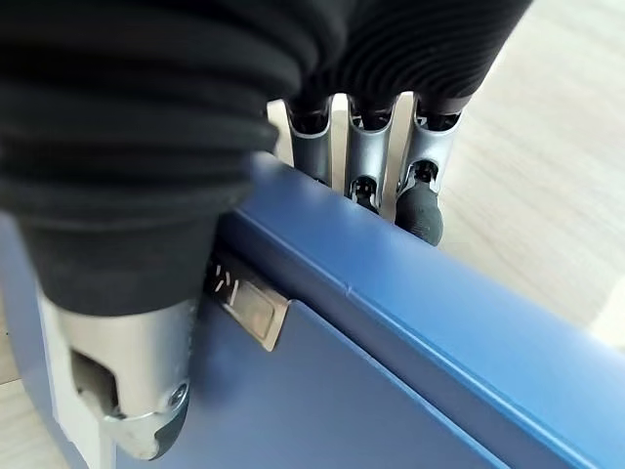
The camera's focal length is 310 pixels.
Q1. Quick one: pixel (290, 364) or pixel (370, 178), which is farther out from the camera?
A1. pixel (370, 178)

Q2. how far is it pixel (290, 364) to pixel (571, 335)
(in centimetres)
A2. 7.6 cm

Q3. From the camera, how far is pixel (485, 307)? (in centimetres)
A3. 8.0 cm

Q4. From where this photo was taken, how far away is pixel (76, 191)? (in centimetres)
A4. 5.0 cm

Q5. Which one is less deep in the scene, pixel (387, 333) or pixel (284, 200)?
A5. pixel (387, 333)

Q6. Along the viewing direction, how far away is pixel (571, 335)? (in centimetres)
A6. 8.2 cm

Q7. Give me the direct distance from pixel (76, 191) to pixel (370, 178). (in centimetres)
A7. 10.9 cm

